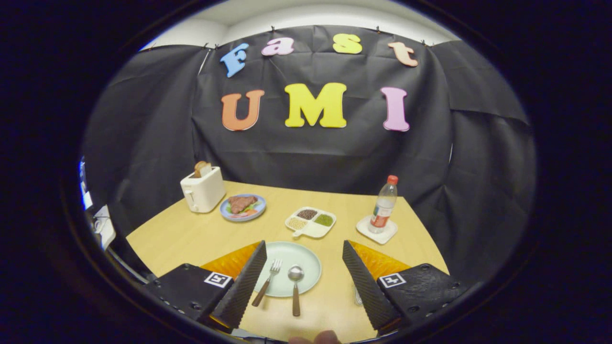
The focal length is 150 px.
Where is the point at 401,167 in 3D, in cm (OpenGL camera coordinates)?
(53.6, 5.9, -78.9)

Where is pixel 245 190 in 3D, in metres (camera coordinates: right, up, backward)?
(-0.346, -0.091, -0.778)

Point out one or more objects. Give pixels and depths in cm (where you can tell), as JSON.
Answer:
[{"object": "cutlery holder", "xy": [358, 296]}, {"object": "spoon", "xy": [295, 287], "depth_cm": 25.8}, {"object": "pale green plate", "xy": [306, 260], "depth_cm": 34.5}, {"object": "white divided dish", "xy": [311, 222], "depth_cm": 51.9}, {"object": "plastic bottle", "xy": [384, 206], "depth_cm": 42.1}, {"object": "white toaster", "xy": [202, 189], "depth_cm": 49.6}]

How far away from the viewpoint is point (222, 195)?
0.66 metres

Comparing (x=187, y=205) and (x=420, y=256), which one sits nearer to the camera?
(x=420, y=256)

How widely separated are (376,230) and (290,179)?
612mm

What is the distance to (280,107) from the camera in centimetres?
77.5

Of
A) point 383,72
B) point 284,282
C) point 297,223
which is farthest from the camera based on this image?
point 383,72

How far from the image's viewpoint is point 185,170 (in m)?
0.89

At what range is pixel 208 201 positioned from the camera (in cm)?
53.0

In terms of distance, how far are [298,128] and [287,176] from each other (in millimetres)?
330

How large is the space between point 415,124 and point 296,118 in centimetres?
68.6

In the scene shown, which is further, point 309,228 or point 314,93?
point 314,93

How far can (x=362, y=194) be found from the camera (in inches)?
35.19

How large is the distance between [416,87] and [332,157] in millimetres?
735

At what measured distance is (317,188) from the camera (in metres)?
0.92

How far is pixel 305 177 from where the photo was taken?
0.91 meters

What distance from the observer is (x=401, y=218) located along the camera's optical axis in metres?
0.55
